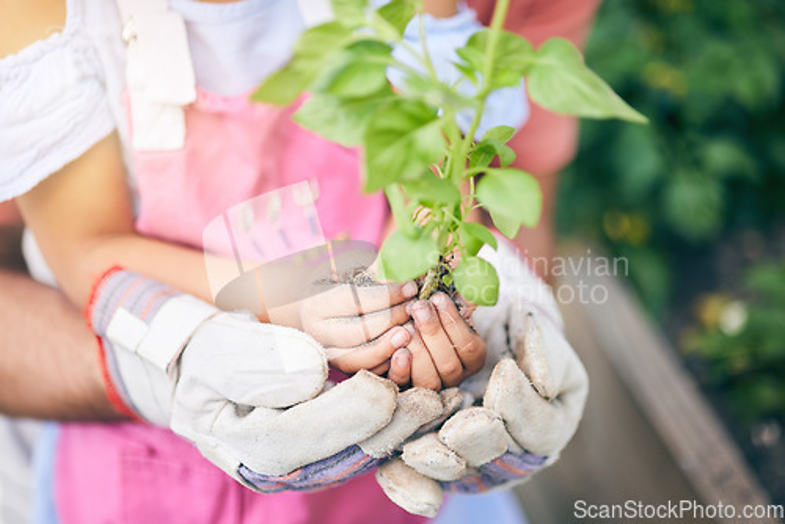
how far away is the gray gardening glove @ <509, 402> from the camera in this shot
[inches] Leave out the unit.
34.4

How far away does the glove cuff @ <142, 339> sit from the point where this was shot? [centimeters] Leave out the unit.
87.8

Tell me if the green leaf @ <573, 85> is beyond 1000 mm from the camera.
No

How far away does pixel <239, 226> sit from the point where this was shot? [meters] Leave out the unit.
0.882

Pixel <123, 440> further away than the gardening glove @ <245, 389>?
Yes

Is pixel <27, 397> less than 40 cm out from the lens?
No

